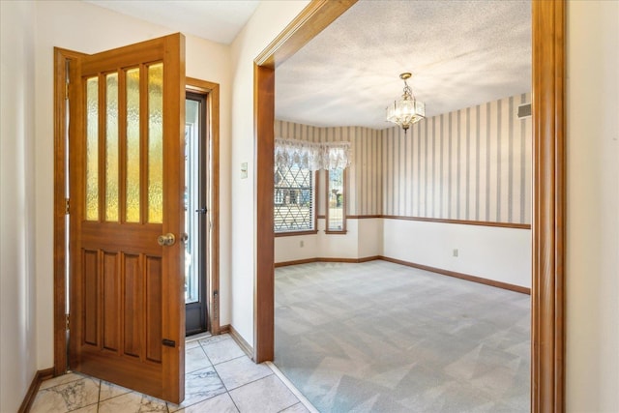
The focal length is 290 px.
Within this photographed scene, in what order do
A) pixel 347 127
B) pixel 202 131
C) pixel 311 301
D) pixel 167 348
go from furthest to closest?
1. pixel 347 127
2. pixel 311 301
3. pixel 202 131
4. pixel 167 348

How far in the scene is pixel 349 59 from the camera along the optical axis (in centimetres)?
288

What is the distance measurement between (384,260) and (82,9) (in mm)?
5357

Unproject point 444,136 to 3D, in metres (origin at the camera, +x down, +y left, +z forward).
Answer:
(-1.13, -2.19, 4.74)

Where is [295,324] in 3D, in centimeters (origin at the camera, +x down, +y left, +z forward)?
(114, 14, 282)

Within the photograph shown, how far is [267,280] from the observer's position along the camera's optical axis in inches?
84.0

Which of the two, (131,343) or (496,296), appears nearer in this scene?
(131,343)

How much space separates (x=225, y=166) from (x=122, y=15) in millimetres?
1317

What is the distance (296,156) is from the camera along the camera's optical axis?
5227mm

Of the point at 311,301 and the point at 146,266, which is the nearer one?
the point at 146,266

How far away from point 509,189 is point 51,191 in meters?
4.90

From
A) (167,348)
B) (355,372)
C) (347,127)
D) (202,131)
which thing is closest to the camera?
(167,348)

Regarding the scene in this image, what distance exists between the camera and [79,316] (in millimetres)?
1935

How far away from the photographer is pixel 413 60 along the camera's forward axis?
288 centimetres

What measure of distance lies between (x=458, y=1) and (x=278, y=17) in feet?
4.21

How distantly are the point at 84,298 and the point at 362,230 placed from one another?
4.43 meters

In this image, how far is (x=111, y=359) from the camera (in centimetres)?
185

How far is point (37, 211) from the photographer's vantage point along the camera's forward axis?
190cm

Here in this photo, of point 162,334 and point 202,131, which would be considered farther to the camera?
point 202,131

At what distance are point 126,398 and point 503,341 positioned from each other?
113 inches

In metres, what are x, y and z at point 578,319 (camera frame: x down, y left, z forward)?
(0.26, -0.62, 0.67)

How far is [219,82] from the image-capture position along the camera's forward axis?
2.54 meters

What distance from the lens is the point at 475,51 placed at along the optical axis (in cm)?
271
